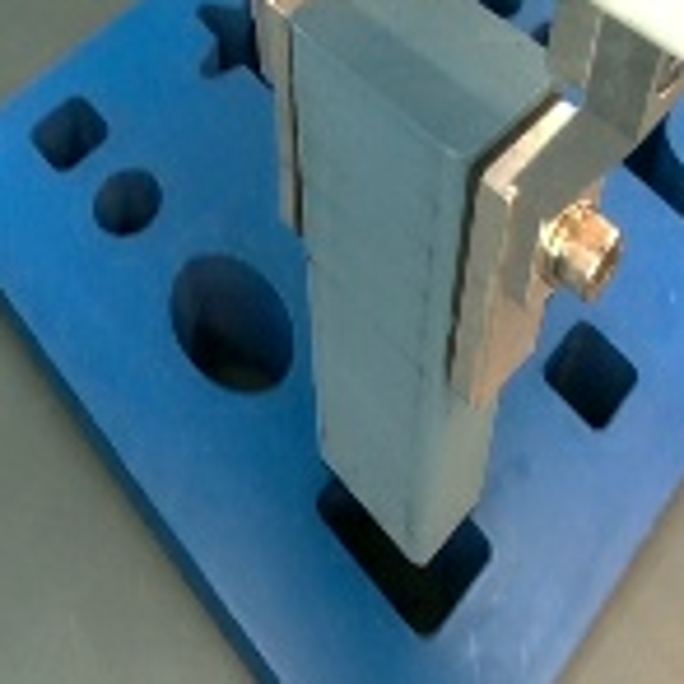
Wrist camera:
<question>Identify the one closer to the camera: the point at x=276, y=6 or the point at x=104, y=677.</question>
<answer>the point at x=276, y=6</answer>
<question>Identify the one closer to the camera: the point at x=342, y=221 or the point at x=109, y=453.</question>
<answer>the point at x=342, y=221</answer>
<question>Identify the one closer to the camera: the point at x=351, y=165 or the point at x=202, y=556.</question>
<answer>the point at x=351, y=165</answer>
<question>Identify the one closer to the camera: the bright blue board at x=123, y=332 or the point at x=416, y=244.</question>
<answer>the point at x=416, y=244</answer>
